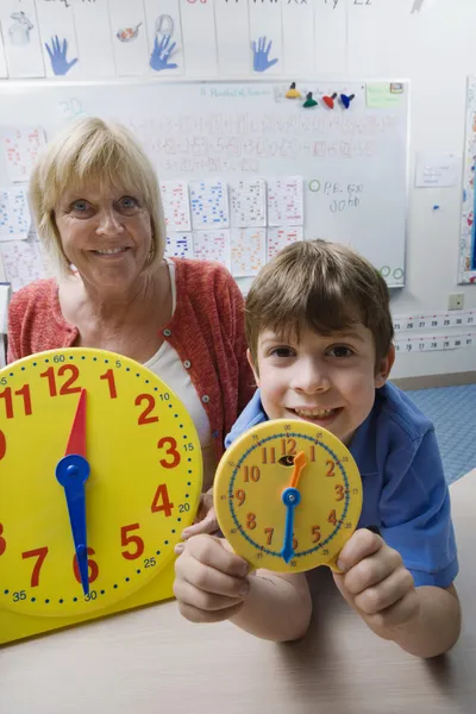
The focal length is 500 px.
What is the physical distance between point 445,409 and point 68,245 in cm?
231

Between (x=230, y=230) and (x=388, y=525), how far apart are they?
2044 mm

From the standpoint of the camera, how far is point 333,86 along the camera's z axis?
2.39 meters

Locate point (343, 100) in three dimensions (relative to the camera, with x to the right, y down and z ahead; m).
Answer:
(0.51, -1.24, 2.42)

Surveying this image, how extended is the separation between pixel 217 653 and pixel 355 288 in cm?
45

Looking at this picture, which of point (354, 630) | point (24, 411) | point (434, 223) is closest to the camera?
point (24, 411)

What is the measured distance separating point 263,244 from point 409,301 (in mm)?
941

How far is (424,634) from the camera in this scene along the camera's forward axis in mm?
506

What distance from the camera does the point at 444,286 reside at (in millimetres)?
2855

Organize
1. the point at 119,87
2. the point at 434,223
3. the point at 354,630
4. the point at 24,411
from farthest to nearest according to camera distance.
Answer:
1. the point at 434,223
2. the point at 119,87
3. the point at 354,630
4. the point at 24,411

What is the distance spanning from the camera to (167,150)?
235 centimetres

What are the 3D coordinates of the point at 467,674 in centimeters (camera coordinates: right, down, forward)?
(24, 33, 53)

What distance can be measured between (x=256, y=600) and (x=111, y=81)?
7.65 feet

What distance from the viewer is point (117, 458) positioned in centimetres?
50

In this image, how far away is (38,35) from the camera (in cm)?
215

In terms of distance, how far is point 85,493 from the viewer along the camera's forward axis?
500 mm

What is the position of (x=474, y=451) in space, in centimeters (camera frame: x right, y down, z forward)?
(104, 42, 221)

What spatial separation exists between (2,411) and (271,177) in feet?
7.27

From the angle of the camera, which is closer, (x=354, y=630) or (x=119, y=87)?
(x=354, y=630)

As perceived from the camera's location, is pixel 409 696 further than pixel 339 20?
No

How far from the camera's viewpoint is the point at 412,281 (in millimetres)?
2812

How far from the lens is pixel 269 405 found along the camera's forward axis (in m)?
0.59

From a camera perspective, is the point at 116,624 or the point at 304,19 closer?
the point at 116,624
